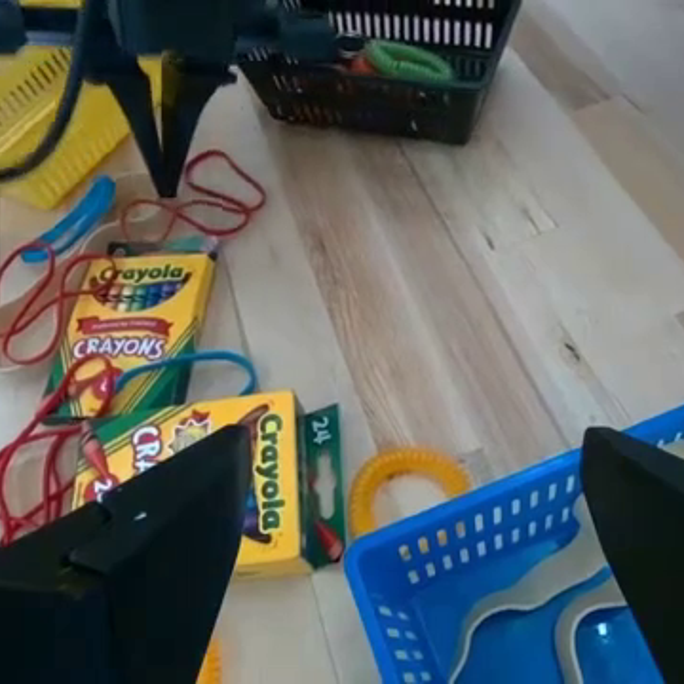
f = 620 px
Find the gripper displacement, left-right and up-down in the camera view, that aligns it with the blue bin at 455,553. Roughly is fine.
Right by 0.03 metres and down by 0.10 metres
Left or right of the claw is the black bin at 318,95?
Left
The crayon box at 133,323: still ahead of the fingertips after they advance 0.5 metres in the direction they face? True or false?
False
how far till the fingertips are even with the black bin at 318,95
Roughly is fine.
0.31 metres
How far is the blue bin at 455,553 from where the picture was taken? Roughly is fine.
0.23 metres
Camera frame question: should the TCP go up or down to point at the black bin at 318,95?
Up
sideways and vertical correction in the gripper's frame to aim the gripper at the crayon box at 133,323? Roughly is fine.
Left by 0.13 metres and down by 0.05 metres
